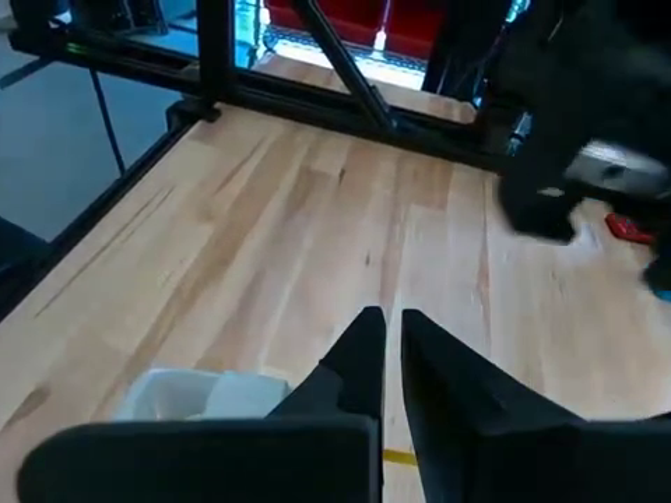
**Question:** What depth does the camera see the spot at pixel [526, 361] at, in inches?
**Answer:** 14.6

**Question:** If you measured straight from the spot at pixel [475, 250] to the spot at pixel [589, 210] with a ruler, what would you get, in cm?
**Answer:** 20.0

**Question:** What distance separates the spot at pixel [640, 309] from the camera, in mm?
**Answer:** 436

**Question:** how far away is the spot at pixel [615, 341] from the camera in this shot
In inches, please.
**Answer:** 15.8

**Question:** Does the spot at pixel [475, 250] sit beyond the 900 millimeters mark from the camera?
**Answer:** Nope

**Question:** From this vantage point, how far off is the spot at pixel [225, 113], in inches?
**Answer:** 22.6

